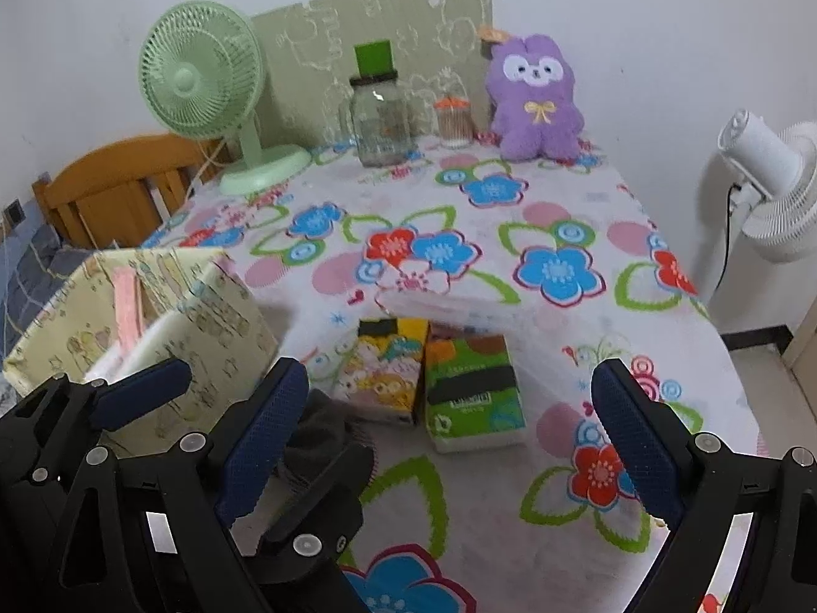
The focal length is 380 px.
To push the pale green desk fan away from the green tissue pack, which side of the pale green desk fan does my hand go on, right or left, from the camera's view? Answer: right
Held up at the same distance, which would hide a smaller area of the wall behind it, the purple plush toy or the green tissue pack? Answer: the green tissue pack
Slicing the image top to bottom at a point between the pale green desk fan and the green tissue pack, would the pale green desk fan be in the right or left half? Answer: left
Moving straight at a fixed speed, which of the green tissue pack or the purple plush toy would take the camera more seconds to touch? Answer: the purple plush toy
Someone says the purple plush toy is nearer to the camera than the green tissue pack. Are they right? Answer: no
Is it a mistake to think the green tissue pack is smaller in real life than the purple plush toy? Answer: no
